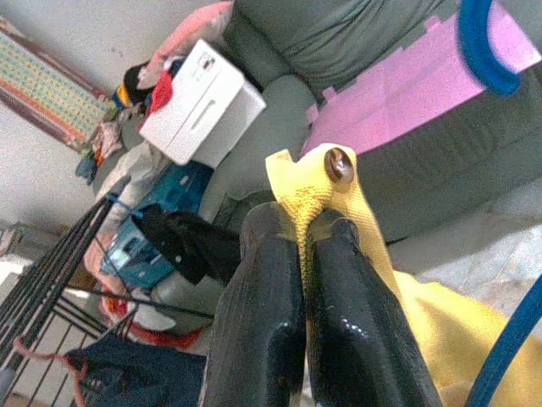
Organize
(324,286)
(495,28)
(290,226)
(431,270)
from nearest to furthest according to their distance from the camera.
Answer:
1. (324,286)
2. (290,226)
3. (495,28)
4. (431,270)

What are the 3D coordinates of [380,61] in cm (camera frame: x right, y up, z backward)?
(32.8, 43.8, -104.2)

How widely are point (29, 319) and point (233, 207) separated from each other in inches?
23.38

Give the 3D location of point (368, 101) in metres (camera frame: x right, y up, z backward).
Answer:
(0.257, 0.279, -0.922)

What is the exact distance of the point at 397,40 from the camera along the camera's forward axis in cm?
105.6

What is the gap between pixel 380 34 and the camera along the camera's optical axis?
1.06m

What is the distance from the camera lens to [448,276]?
94.3 centimetres

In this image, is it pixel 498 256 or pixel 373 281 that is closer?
pixel 373 281

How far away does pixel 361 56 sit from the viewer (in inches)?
44.11

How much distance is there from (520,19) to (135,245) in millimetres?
1296

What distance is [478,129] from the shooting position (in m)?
0.72

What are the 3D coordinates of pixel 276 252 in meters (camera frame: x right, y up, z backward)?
(0.001, -0.010, -0.070)

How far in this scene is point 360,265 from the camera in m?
0.07

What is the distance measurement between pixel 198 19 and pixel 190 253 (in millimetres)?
767

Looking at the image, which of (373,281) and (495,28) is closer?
(373,281)

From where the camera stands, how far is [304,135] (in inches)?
42.14

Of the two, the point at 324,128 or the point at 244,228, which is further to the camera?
the point at 324,128

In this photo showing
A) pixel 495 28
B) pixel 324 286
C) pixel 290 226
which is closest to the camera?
pixel 324 286

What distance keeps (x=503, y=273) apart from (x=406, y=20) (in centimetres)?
76.3

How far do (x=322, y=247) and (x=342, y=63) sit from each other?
120.6 centimetres

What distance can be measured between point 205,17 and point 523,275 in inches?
45.94

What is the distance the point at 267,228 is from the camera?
3.15 inches

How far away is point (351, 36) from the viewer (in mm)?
1098
